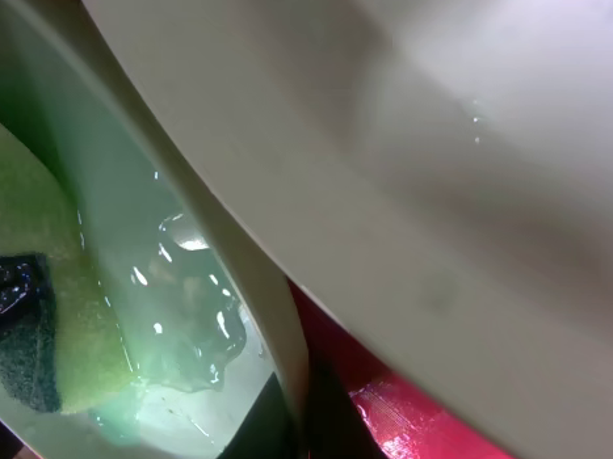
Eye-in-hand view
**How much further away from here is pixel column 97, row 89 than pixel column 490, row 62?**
35 mm

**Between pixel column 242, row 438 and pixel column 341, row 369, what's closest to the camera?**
pixel column 242, row 438

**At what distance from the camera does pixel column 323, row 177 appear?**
68 mm

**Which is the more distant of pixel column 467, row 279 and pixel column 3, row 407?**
pixel column 3, row 407

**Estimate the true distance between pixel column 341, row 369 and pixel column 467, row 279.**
38 mm

